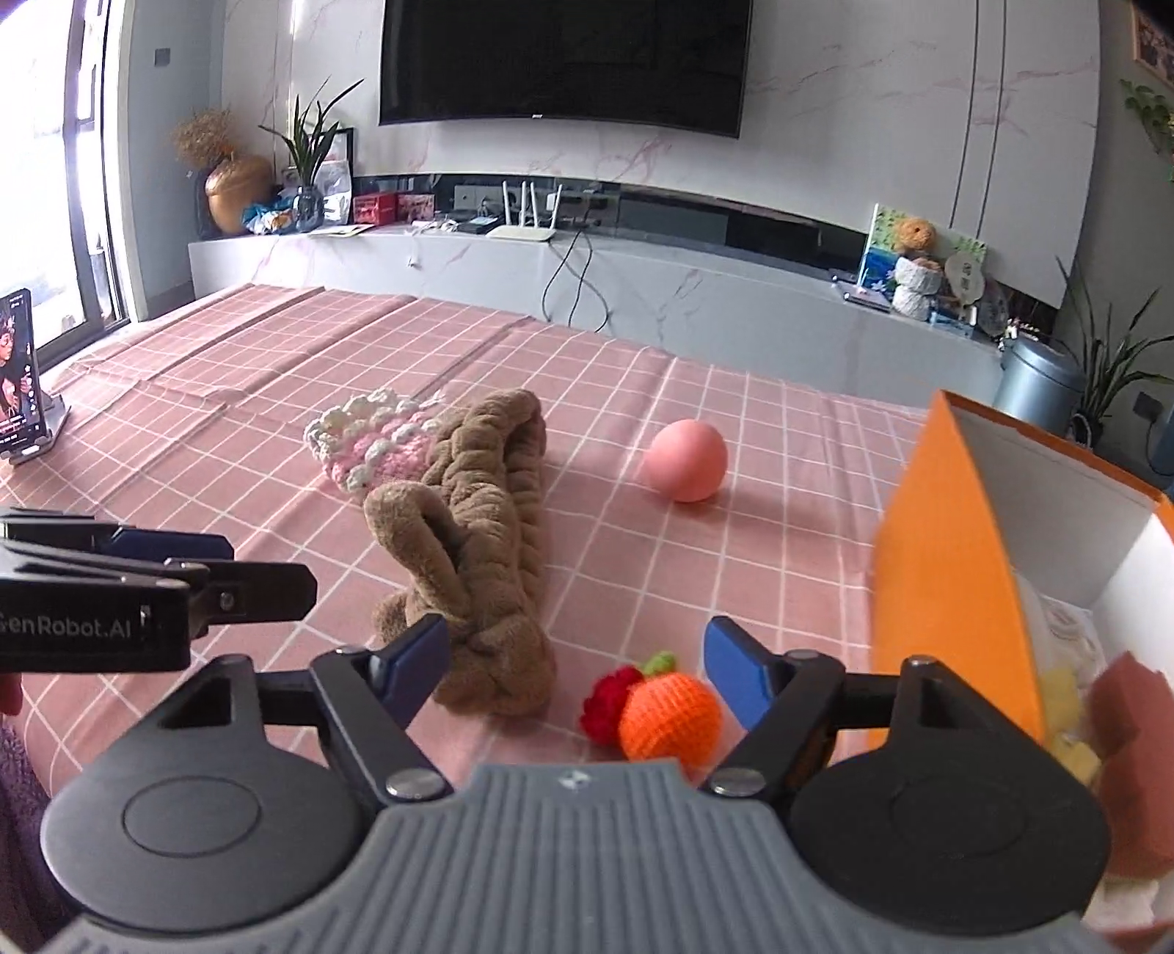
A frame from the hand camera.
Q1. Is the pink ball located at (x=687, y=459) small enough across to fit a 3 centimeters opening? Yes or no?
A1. no

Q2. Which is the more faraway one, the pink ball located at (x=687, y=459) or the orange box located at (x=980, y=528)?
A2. The pink ball is further away.

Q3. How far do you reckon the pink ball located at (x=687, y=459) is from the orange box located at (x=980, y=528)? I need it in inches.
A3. Just about 7.1 inches.

